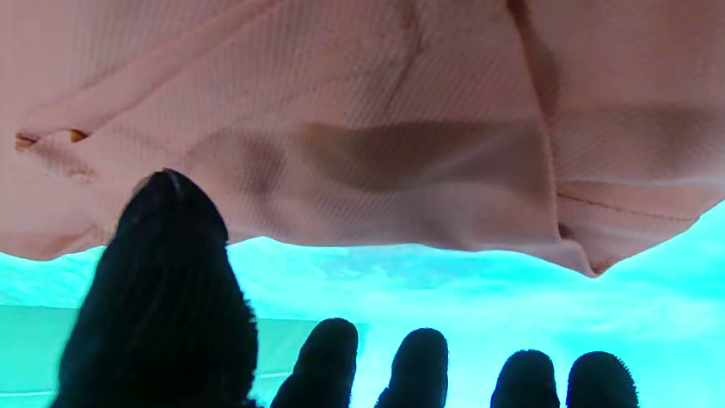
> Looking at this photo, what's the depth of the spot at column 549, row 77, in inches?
It's 4.3 inches away.
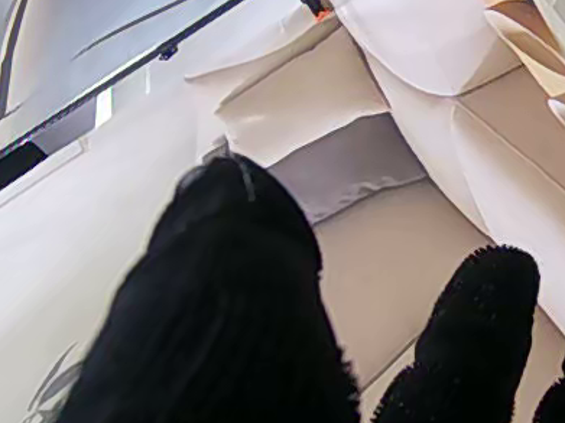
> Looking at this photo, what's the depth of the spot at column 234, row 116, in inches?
It's 37.2 inches away.
